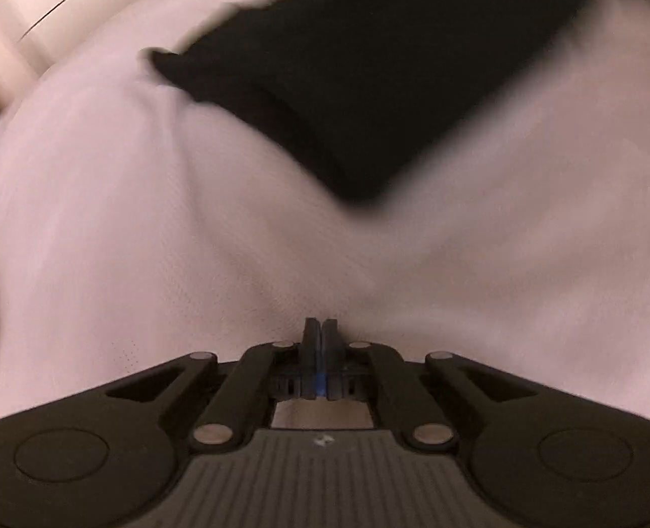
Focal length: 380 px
estimated 3D distance, the garment seen at (x=372, y=65) to the white bed cover seen at (x=182, y=255) (cm): 17.0
the spot at (x=317, y=414) depth (cm): 13.2
the garment seen at (x=372, y=65) camera range (cm): 22.4
nearest pick (the white bed cover seen at (x=182, y=255), the spot at (x=43, y=112)): white bed cover seen at (x=182, y=255)
the spot at (x=476, y=216) range from camera (cm): 15.2
camera range to the spot at (x=555, y=129) (cm): 15.9
which farther the spot at (x=245, y=421) or the spot at (x=608, y=261): spot at (x=608, y=261)
distance between the spot at (x=245, y=421) and the spot at (x=555, y=129) (cm): 19.0
